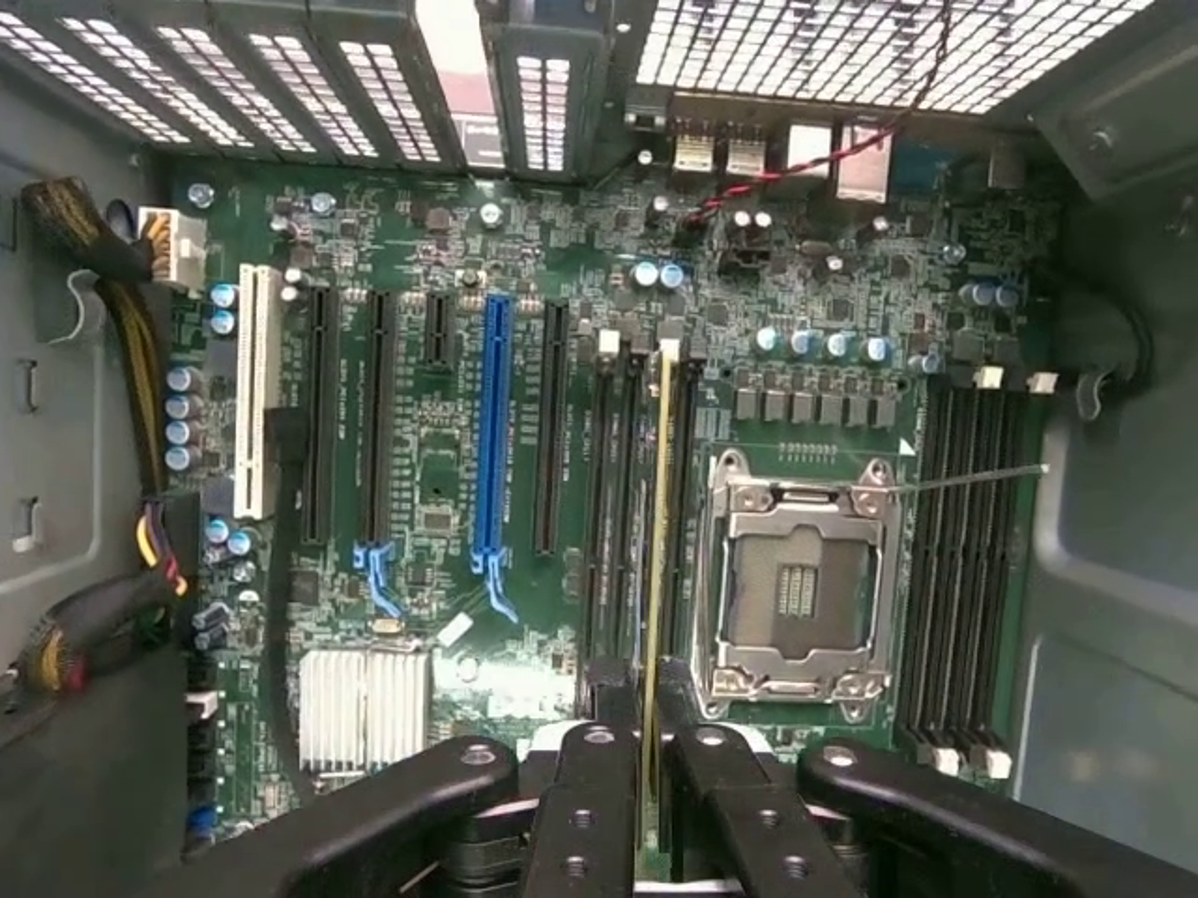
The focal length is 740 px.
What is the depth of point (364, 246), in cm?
25.9
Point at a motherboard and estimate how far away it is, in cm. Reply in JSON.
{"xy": [605, 412], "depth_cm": 26.6}
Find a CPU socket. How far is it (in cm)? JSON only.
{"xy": [796, 565], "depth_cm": 27.5}
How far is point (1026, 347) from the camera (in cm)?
27.7
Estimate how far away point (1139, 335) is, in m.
0.237
